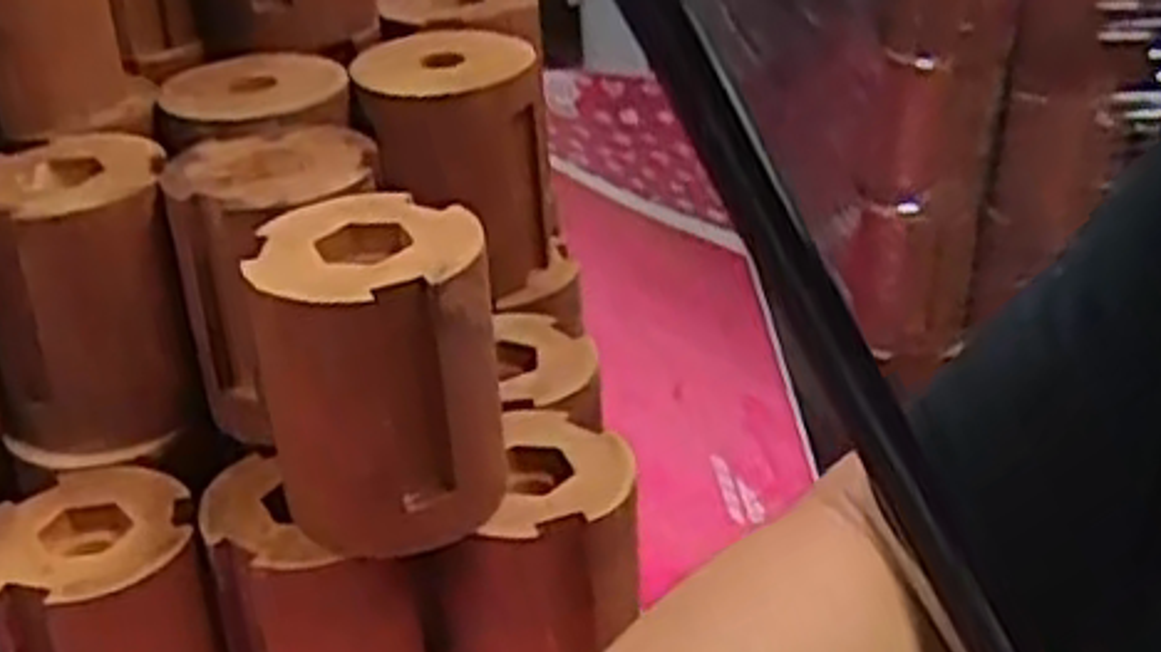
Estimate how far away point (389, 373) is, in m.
0.452
